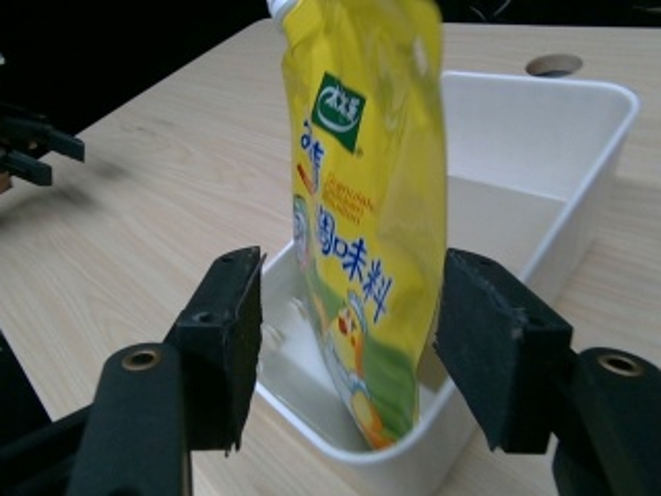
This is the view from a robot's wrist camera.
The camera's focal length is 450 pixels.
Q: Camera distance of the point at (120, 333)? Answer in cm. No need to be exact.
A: 34 cm
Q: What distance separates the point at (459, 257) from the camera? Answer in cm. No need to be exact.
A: 10 cm
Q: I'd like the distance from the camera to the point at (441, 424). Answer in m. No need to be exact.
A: 0.16 m
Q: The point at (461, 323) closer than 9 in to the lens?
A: yes
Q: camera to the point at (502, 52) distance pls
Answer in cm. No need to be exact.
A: 49 cm
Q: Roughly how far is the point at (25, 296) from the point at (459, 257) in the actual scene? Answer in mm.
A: 436 mm
